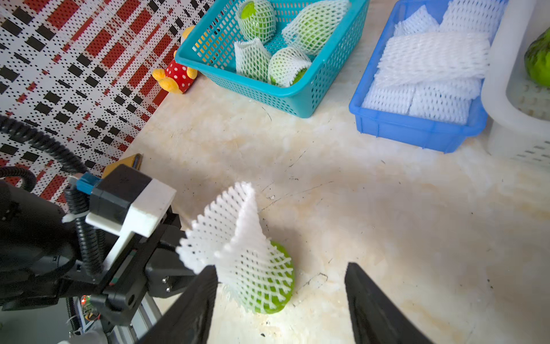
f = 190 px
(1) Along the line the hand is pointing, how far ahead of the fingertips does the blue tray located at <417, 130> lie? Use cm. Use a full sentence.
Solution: The forward offset of the blue tray located at <417, 130> from the gripper's fingertips along the gripper's pointing direction is 16.3 centimeters.
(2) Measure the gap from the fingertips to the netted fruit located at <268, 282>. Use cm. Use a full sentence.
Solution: From the end effector fingertips to the netted fruit located at <268, 282> it is 13.0 centimeters.
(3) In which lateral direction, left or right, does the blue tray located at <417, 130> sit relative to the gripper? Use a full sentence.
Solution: Relative to the gripper, the blue tray located at <417, 130> is on the right.
